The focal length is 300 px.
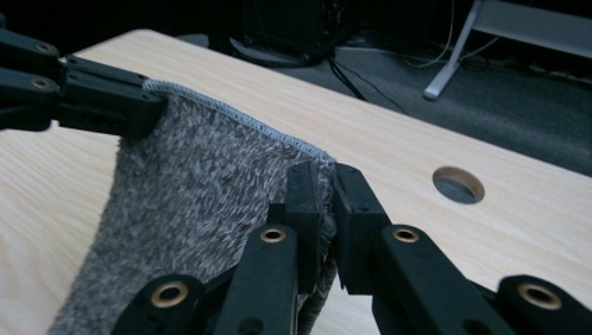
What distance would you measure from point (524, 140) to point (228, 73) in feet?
4.875

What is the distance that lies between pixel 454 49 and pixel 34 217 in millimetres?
1976

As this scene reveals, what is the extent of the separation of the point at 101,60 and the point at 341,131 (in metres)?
0.373

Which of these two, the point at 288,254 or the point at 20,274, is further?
the point at 20,274

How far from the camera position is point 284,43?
1754 mm

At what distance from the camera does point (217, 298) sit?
2.51 inches

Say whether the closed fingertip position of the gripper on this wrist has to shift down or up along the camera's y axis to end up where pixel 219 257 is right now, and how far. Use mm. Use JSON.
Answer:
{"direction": "down", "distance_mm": 23}

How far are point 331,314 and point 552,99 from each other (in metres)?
2.036

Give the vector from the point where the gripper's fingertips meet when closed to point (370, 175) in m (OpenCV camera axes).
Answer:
(0.068, -0.001, 0.194)

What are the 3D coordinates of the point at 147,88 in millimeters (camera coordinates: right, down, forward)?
(-68, -37, 139)

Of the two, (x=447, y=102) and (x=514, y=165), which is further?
(x=447, y=102)

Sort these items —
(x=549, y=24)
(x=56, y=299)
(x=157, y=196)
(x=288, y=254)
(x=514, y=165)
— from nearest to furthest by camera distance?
1. (x=288, y=254)
2. (x=157, y=196)
3. (x=56, y=299)
4. (x=514, y=165)
5. (x=549, y=24)

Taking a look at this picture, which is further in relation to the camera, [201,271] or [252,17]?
[252,17]

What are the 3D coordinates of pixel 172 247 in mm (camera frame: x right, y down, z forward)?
(-50, 32, 123)

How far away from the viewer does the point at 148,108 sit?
135 millimetres

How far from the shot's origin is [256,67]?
1.474ft

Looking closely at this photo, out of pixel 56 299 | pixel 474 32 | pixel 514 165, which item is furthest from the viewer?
pixel 474 32

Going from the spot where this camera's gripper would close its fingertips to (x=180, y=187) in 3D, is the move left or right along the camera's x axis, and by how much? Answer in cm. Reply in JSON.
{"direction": "left", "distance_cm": 5.8}

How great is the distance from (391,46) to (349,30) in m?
0.296

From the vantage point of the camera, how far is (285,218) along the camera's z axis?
0.249ft

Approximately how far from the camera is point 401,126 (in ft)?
1.197

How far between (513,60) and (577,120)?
1.840 ft

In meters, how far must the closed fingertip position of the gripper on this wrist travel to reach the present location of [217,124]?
0.050

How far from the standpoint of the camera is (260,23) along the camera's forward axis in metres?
1.718

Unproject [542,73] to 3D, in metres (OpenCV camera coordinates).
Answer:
(1.482, -0.570, 1.798)

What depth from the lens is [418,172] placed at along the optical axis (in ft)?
1.024

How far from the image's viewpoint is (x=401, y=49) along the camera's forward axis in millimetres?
1935
